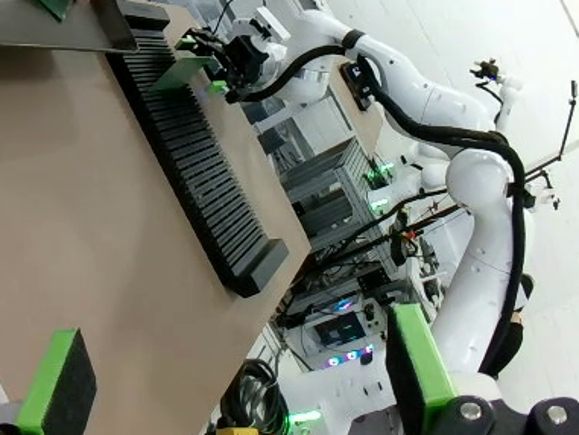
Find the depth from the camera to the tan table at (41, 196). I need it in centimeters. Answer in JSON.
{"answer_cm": 52.5}

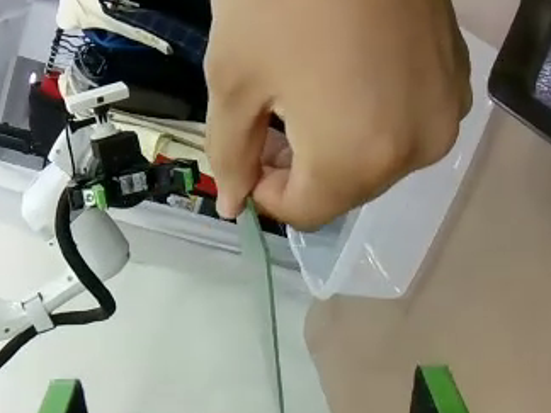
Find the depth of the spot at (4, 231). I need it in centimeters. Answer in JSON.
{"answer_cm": 173.3}

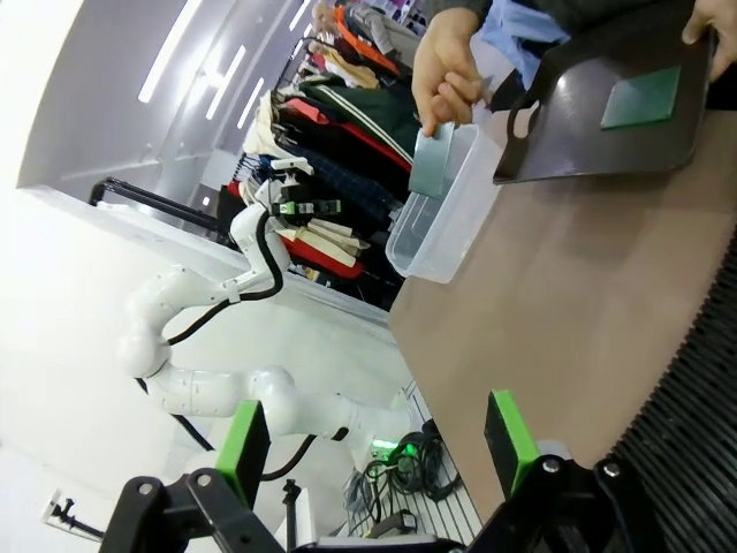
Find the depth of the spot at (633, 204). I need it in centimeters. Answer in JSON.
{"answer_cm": 43.3}

